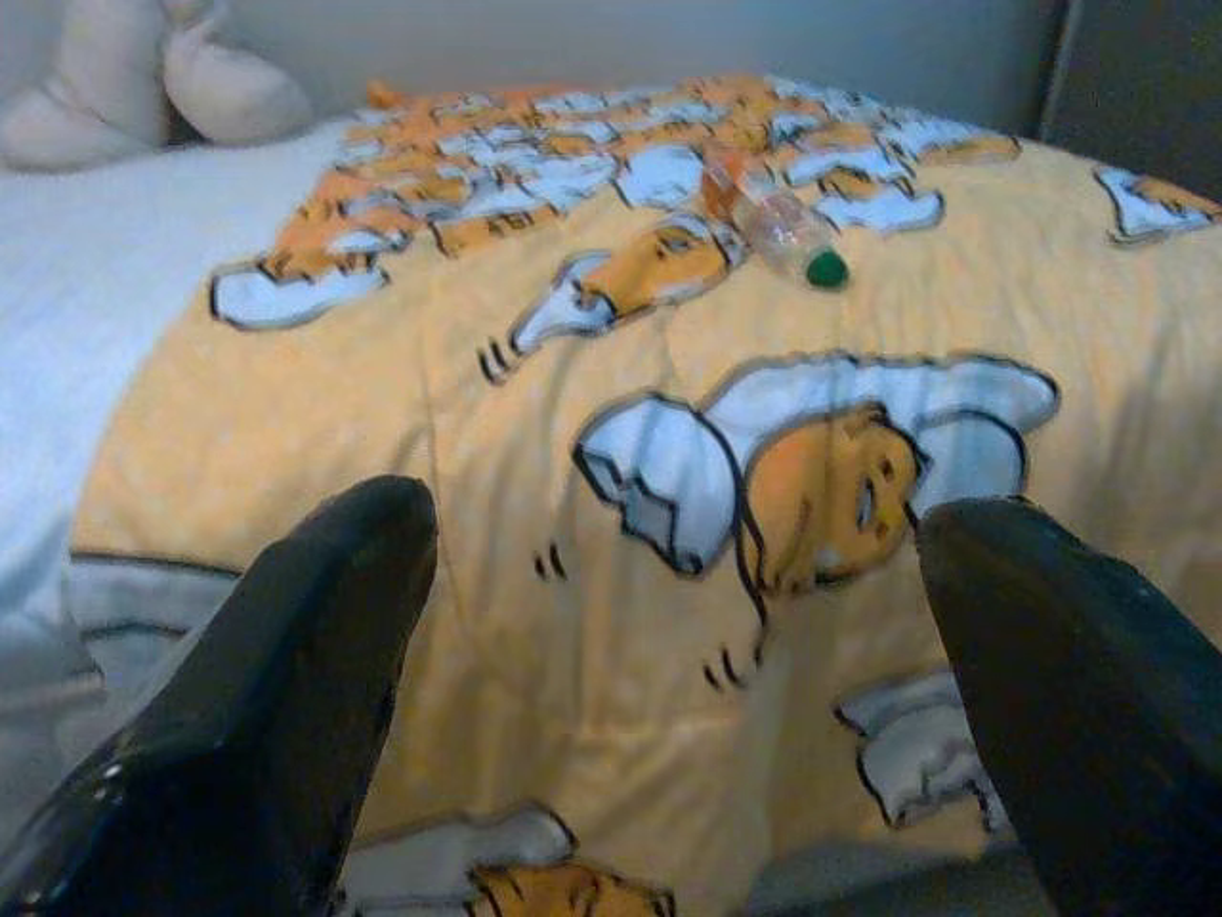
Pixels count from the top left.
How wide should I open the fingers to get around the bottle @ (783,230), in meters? 0.055 meters
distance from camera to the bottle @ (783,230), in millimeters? 609 millimeters
